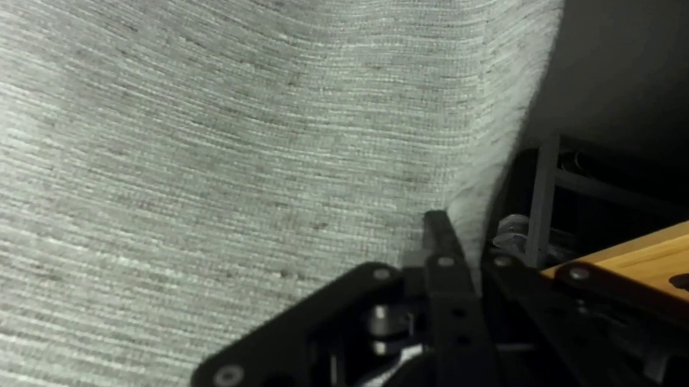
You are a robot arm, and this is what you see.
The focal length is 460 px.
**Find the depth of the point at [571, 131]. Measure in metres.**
2.31 m

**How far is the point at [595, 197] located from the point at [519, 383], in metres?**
2.56 m

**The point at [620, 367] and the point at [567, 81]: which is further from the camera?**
the point at [567, 81]

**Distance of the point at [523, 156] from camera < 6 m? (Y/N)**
Y

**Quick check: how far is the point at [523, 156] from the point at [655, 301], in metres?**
2.70 m

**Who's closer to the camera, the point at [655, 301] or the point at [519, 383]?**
the point at [519, 383]

